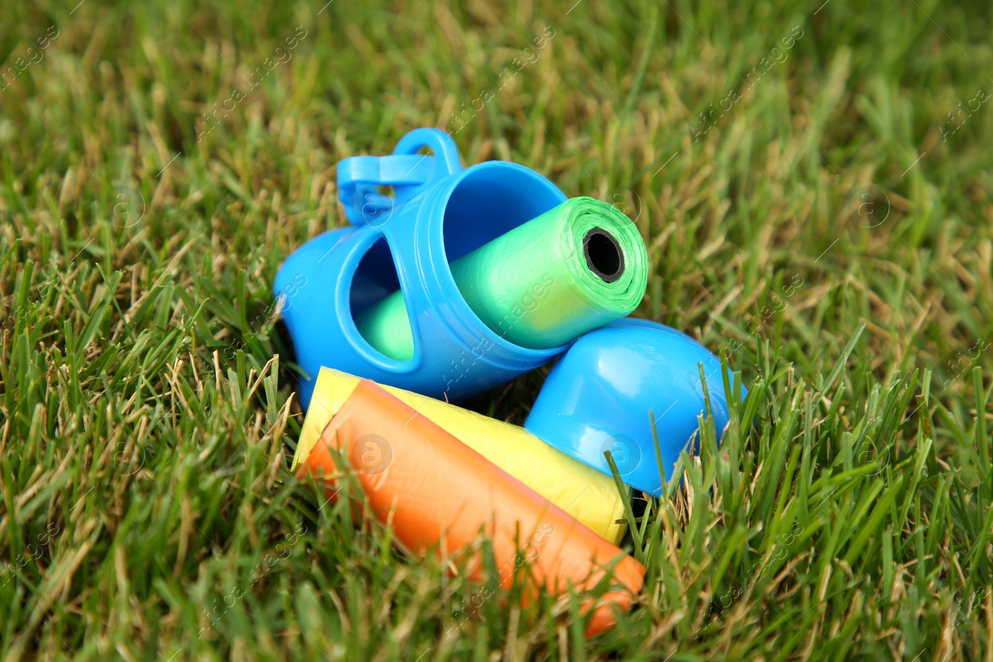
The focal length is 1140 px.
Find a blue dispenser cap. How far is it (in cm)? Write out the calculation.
Pixel: (630, 399)
Opposite edges: (526, 427), (729, 373)
Span in pixels = √((729 − 526)² + (427 − 373)²) = 210 px
True span ≈ 3.5 cm
Distance from the camera = focal length × true span ÷ span in pixels = 1140 × 3.5 ÷ 210 = 19.0 cm
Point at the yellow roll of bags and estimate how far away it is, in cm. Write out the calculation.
Pixel: (489, 445)
Opposite edges: (316, 388), (623, 504)
Span in pixels = √((623 − 316)² + (504 − 388)²) = 328 px
True span ≈ 5.4 cm
Distance from the camera = focal length × true span ÷ span in pixels = 1140 × 5.4 ÷ 328 = 18.8 cm
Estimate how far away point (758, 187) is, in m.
0.257
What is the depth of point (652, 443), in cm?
18.7
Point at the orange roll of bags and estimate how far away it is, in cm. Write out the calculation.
Pixel: (465, 501)
Opposite edges: (328, 424), (632, 597)
Span in pixels = √((632 − 328)² + (597 − 424)²) = 350 px
True span ≈ 5.5 cm
Distance from the camera = focal length × true span ÷ span in pixels = 1140 × 5.5 ÷ 350 = 17.9 cm
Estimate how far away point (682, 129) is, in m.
0.264
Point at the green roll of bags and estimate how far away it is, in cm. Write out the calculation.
Pixel: (536, 280)
Opposite edges: (362, 334), (643, 246)
Span in pixels = √((643 − 362)² + (334 − 246)²) = 294 px
True span ≈ 4.9 cm
Distance from the camera = focal length × true span ÷ span in pixels = 1140 × 4.9 ÷ 294 = 19.0 cm
